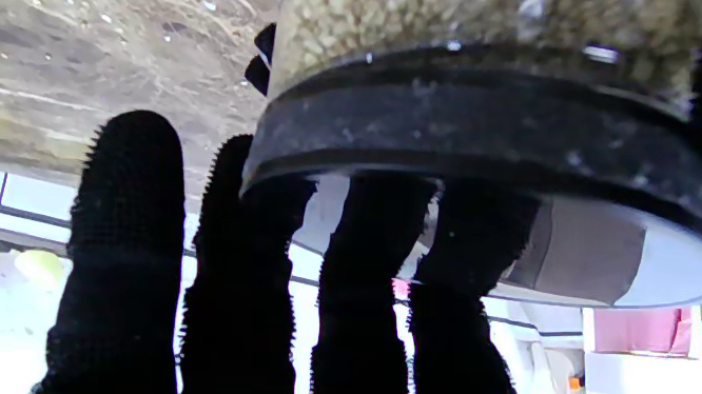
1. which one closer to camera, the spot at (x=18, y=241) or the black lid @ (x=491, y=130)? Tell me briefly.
The black lid @ (x=491, y=130) is nearer.
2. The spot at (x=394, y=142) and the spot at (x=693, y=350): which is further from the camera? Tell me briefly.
Probably the spot at (x=693, y=350).
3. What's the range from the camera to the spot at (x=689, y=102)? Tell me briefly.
The spot at (x=689, y=102) sits about 7.5 centimeters away.
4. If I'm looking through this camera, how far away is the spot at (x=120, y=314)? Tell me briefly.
The camera is 8.8 centimeters from the spot at (x=120, y=314).
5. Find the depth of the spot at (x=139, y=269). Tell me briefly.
The depth is 9.0 centimeters.
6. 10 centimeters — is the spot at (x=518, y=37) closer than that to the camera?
yes
